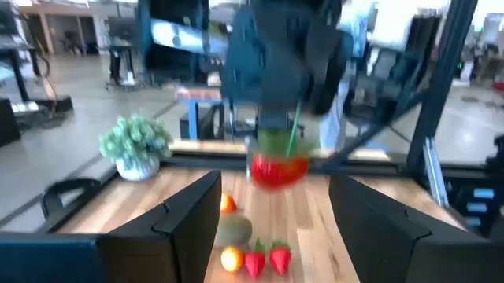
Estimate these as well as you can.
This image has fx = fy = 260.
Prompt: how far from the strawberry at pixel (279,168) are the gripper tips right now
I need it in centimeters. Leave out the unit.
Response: 0.9

